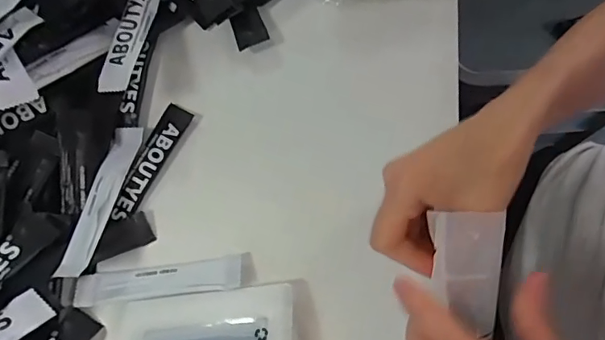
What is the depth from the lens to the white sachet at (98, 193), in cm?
33.8
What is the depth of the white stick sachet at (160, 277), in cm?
33.7
